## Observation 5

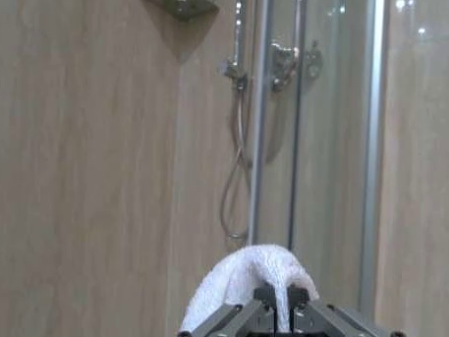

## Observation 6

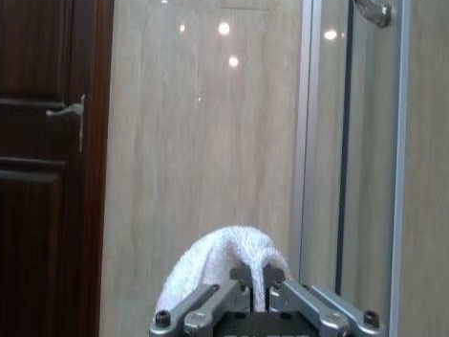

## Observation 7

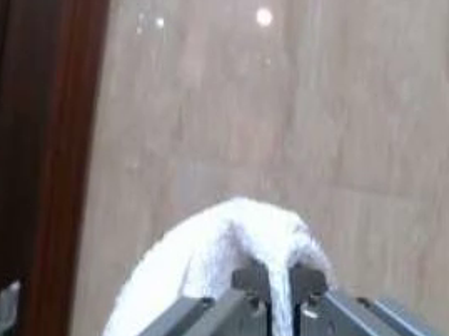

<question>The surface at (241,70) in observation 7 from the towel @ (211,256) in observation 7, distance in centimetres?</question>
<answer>About 48 cm apart.</answer>
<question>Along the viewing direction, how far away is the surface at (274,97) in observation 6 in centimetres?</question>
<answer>It's roughly 82 cm from the lens.</answer>
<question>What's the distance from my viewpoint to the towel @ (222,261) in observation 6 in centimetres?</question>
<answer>Maybe 21 cm.</answer>
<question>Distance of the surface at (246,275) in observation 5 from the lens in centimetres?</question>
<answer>Its depth is about 22 cm.</answer>
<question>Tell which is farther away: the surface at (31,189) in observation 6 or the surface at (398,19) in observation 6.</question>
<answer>The surface at (31,189) in observation 6, it's more distant.</answer>
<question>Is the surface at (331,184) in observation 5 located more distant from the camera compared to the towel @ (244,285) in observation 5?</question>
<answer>Yes.</answer>
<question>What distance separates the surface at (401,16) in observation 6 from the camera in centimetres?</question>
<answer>Depth: 34 cm.</answer>
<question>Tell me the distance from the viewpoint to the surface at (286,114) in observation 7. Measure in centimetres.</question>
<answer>About 67 cm.</answer>
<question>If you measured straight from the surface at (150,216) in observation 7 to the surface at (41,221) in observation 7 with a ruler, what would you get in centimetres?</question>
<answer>Close to 13 cm.</answer>
